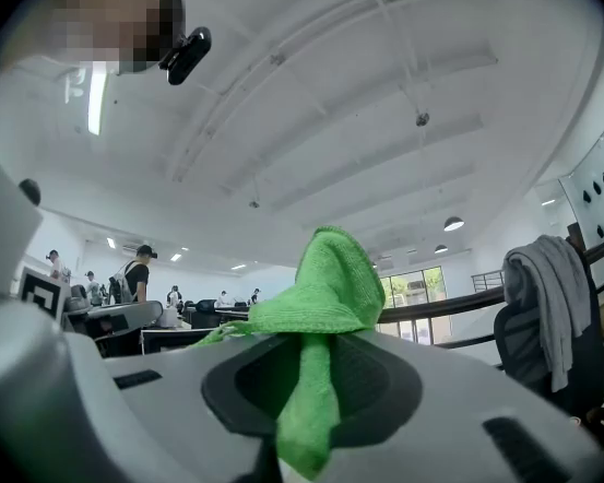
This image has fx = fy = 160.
Tell me the distance from the viewpoint to the surface at (422, 117).
Options: 1.39 m | 0.30 m | 0.65 m
Answer:
1.39 m
Can you tell how far the surface at (357, 137) is from the camera?
Options: 6.62 m | 10.79 m | 2.49 m | 4.06 m
Answer:
2.49 m
Camera distance of the surface at (398, 104)?
Options: 1.82 m | 1.02 m | 3.25 m
Answer:
1.82 m
Measure the straight-line distance from the surface at (274, 339) to the surface at (400, 152).
Options: 0.61 m | 1.11 m | 2.03 m | 3.69 m
Answer:
3.69 m
Estimate the real-world distance between the surface at (357, 137) and the surface at (422, 117).
Options: 0.54 m | 1.24 m | 0.82 m
Answer:
1.24 m
Please compare the surface at (274, 339) and the surface at (326, 163) and say which is nearer to the camera.
Options: the surface at (326, 163) | the surface at (274, 339)
Answer:
the surface at (274, 339)
